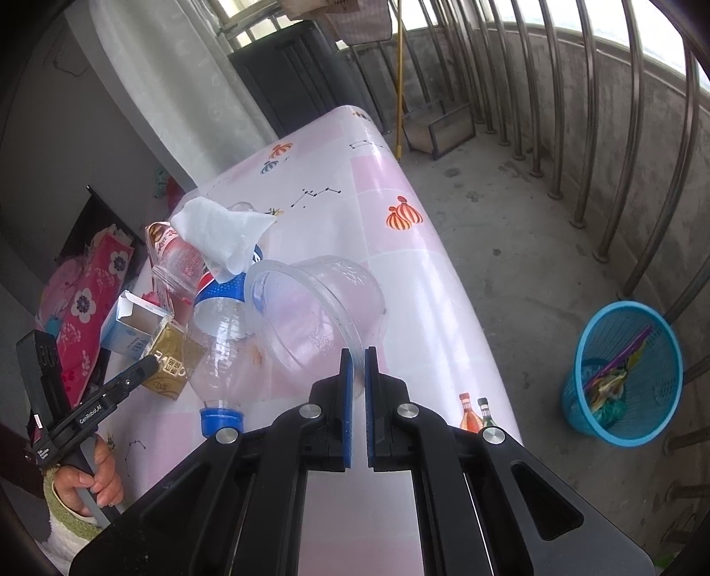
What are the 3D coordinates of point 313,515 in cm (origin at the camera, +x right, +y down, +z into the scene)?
(-2.6, 13.8, 12.5)

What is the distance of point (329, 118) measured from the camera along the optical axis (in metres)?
0.50

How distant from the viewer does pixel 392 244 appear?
222mm

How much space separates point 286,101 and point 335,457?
1.11m

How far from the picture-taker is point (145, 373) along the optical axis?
0.18m

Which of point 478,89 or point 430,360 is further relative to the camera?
point 478,89

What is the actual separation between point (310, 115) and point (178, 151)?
1.704ft

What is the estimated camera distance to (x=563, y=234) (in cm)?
64.2

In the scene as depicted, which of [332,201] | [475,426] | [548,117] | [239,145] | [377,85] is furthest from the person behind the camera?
[377,85]

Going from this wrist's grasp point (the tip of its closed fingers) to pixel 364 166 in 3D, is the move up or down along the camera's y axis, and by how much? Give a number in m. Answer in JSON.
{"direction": "up", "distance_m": 0.192}

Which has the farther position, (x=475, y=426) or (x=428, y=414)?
(x=475, y=426)

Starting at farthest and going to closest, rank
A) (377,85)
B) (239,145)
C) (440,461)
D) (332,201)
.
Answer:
(377,85)
(239,145)
(332,201)
(440,461)

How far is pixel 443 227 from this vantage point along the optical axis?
833 millimetres

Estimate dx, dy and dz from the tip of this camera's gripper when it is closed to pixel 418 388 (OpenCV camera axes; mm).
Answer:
(36, 21, 23)

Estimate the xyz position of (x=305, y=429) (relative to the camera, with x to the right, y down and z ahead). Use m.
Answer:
(-0.015, 0.040, 0.072)

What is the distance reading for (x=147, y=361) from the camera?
0.18 m

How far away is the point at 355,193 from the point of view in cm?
28.3

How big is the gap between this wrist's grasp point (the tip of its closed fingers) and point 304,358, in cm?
4.4

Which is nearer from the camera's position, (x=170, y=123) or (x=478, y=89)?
(x=170, y=123)

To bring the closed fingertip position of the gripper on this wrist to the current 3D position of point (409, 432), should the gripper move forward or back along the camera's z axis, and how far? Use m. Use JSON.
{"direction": "back", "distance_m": 0.057}

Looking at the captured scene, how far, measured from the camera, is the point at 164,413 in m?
0.21

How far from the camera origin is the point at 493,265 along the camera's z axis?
2.269 feet

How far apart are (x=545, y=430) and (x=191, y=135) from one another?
1.37 meters

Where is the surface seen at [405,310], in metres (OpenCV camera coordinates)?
(0.033, 0.013, 0.185)

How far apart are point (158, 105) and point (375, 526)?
44.82 inches

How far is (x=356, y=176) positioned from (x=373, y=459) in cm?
30.1

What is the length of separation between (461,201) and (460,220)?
0.10 metres
